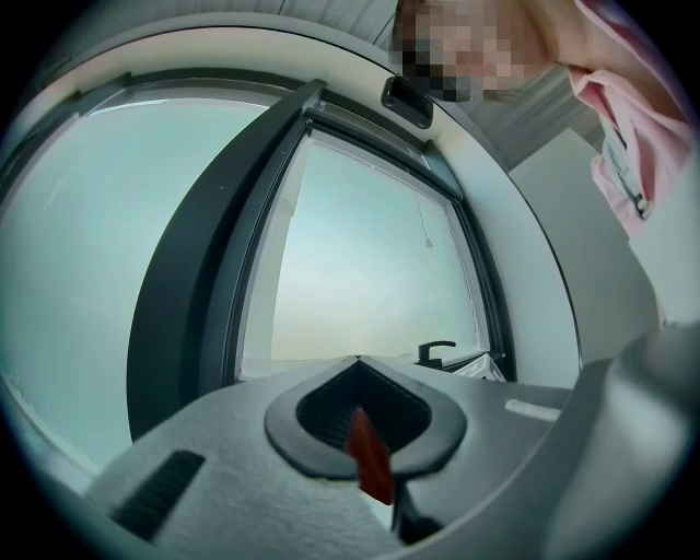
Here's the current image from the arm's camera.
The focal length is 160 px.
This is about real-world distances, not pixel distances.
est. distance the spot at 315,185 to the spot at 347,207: 4.3 inches
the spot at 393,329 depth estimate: 15.1 inches
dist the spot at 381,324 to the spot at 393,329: 1.5 inches
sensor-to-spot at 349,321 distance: 13.5 inches
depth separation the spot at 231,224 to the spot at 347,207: 9.4 inches
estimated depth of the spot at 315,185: 16.7 inches
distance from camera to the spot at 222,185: 7.7 inches
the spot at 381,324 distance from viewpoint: 14.7 inches
